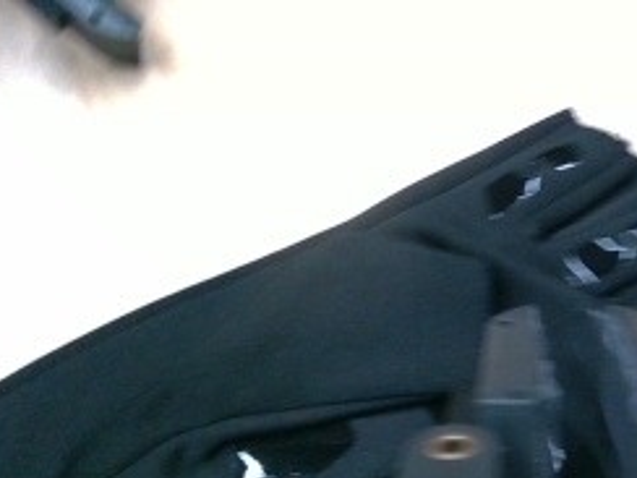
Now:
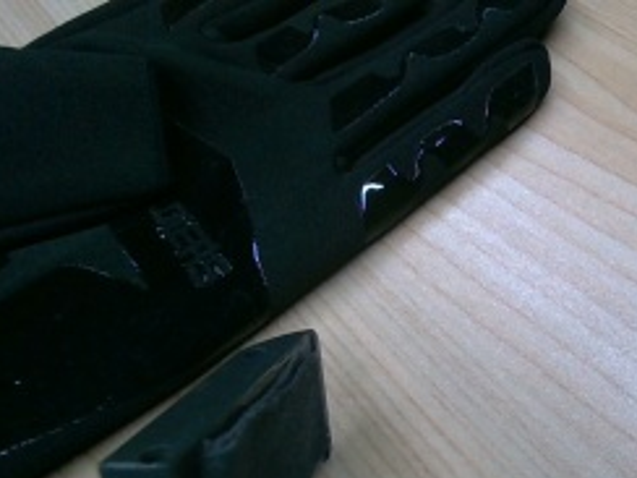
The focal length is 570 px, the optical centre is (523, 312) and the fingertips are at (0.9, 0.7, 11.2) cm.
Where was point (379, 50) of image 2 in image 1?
out of view
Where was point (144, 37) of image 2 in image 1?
[469, 230]
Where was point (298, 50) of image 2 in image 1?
[606, 263]
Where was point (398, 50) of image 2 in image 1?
out of view
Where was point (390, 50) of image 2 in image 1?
out of view
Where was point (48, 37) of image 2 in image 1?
[373, 214]
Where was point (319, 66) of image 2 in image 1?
[622, 285]
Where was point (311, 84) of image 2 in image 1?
[615, 304]
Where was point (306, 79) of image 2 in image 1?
[610, 296]
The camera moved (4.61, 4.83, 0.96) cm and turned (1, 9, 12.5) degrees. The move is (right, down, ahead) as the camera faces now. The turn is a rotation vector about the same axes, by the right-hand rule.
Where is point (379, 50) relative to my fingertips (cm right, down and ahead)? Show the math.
Same point in image 1: out of view, so can't triangulate
Depth by eye ≈ 13.1 cm
Right of the camera = (x − centre x) × depth / focal length = (379 − 523) × 13.1 / 570 = -3.3 cm
Down from the camera = (y − centre y) × depth / focal length = (50 − 312) × 13.1 / 570 = -6.0 cm
From the fingertips = (right, down, depth) − fingertips = (-3.3, -6.0, 13.1) − (0.9, 0.7, 11.2) = (-4.2, -6.7, 1.9) cm
Would the fingertips close on that exact spot? no
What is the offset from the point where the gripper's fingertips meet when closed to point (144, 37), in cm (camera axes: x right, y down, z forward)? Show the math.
Same point in image 1: (469, 230)
Lens distortion: small
Corrected for the turn = (469, 230) rotated by (-1, -9, -12.5) degrees = (361, 262)
Shift in y = 262 − 37 = 225 px
Pixels from centre = 262 − 312 = -50 px
Depth = (focal length × move down − pixels from centre × move ahead) / shift = (570 × 4.83 − (-50) × 0.96) / 225 = (2753.1 − (-48)) / 225 = 2801.1 / 225 = 12.4 cm
Right of the camera = (x − centre x) × depth / focal length = (144 − 523) × 12.4 / 570 = -8.2 cm
Down from the camera = (y − centre y) × depth / focal length = (37 − 312) × 12.4 / 570 = -6.0 cm
From the fingertips = (right, down, depth) − fingertips = (-8.2, -6.0, 12.4) − (0.9, 0.7, 11.2) = (-9.1, -6.7, 1.2) cm
Would the fingertips close on that exact spot? no
